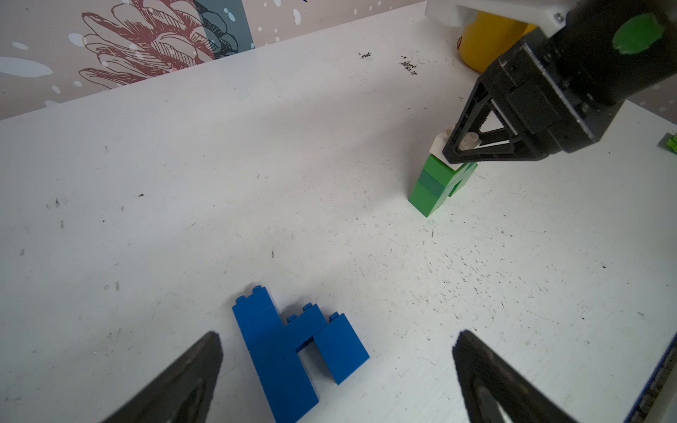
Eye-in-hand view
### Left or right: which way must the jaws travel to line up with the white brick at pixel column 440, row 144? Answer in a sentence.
Relative to my fingers, the white brick at pixel column 440, row 144 is on my right.

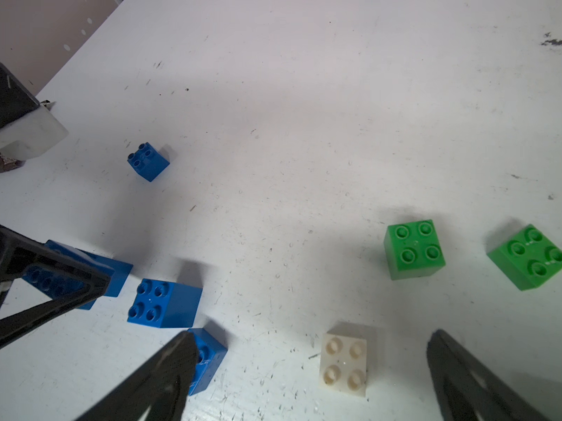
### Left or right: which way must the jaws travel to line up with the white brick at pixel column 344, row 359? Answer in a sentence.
Relative to my fingers, the white brick at pixel column 344, row 359 is on my right.

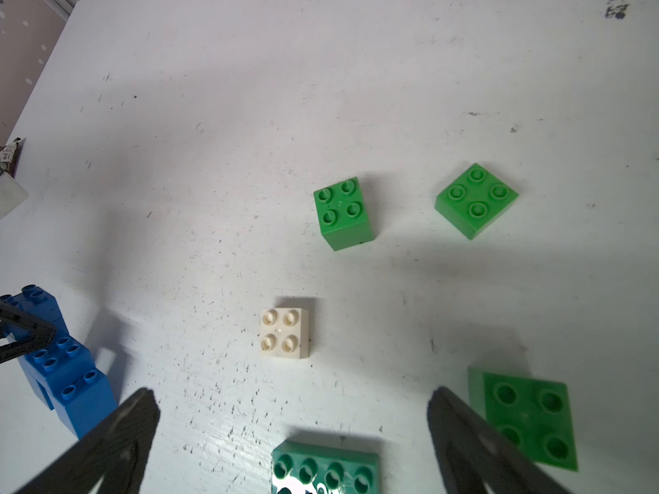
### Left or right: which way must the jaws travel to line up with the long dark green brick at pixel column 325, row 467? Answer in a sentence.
Relative to my fingers, the long dark green brick at pixel column 325, row 467 is on my right.

